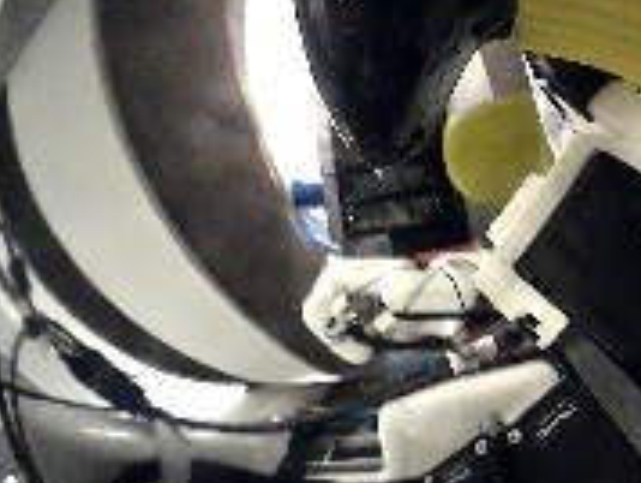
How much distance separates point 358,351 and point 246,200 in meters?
2.47

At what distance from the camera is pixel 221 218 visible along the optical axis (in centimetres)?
236.5

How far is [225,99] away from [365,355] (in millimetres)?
2670

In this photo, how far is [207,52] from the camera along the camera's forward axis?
2.13 meters

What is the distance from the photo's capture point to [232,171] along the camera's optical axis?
2576mm

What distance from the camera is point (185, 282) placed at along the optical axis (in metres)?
2.10

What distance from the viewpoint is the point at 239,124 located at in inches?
107.83

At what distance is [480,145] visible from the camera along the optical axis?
2.911ft

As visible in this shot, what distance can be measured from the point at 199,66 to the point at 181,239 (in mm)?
1415

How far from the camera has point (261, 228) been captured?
3002 mm

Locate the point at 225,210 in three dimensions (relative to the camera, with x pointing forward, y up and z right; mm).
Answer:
(2421, 257, -832)

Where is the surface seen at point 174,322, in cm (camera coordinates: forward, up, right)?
(257.3, -74.8, -144.9)

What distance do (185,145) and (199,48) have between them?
890 millimetres

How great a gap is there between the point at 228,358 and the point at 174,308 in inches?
43.10

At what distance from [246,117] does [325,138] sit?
136.1 centimetres

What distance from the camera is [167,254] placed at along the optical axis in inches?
73.84

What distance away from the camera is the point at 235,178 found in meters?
2.64

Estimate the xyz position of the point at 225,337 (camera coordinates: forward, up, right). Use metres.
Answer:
(2.717, -0.923, -0.989)
